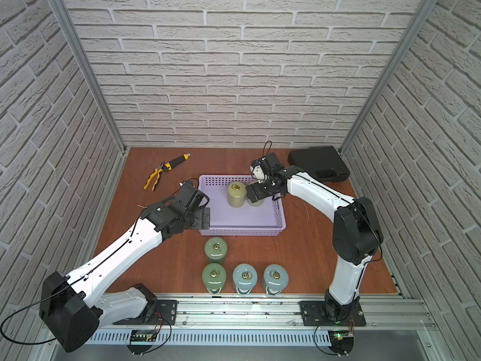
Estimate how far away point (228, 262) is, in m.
0.872
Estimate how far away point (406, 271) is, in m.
0.850
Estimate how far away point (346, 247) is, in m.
0.516
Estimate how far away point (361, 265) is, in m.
0.551
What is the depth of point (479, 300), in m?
0.609
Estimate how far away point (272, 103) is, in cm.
106.4
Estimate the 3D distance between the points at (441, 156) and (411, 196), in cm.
17.7
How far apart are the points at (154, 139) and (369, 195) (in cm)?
107.4
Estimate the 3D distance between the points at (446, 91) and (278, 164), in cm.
53.6
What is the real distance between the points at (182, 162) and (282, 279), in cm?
70.1
